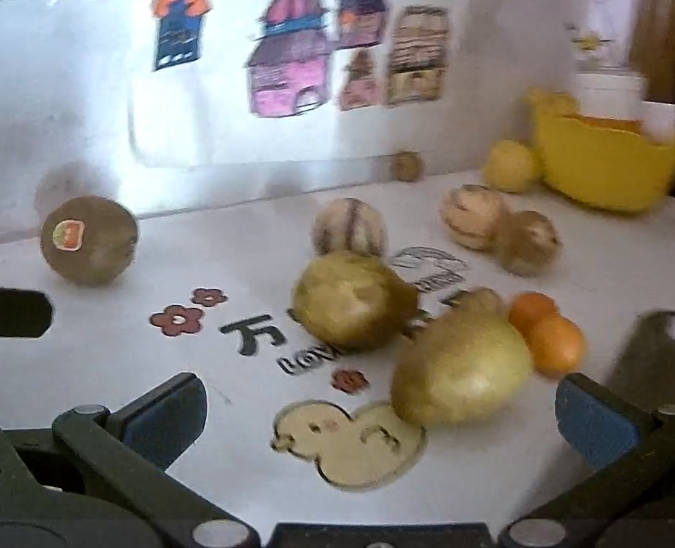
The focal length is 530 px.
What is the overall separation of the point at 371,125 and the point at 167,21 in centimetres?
21.9

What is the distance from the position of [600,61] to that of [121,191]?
1.663ft

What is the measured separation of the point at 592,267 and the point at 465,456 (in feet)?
0.872

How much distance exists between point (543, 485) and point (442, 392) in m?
0.065

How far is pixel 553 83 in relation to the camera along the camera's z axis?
24.92 inches

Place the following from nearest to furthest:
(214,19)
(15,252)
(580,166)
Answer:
1. (15,252)
2. (214,19)
3. (580,166)

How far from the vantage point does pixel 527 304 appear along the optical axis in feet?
1.049

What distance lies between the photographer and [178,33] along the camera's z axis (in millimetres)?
357

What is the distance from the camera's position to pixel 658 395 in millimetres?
277

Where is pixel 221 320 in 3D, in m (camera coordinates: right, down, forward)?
(-0.068, 0.027, 0.312)

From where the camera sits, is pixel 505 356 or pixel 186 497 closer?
pixel 186 497

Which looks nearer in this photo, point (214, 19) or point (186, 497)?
point (186, 497)

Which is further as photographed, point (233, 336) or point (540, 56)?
point (540, 56)

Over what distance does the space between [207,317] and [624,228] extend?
0.435 meters

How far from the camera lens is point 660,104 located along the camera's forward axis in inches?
20.77

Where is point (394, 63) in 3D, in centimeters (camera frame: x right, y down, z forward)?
(5.2, -19.7, 47.9)

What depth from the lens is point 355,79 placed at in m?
0.459

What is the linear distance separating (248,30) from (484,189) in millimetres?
227

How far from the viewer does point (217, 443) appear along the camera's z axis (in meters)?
0.230

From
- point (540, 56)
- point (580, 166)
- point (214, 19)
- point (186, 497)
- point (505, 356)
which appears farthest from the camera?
point (540, 56)

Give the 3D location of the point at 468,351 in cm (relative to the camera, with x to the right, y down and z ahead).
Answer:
(5.7, 3.5, 23.2)

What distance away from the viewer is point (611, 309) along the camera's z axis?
367 millimetres

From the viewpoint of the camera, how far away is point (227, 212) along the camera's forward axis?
1.431 feet
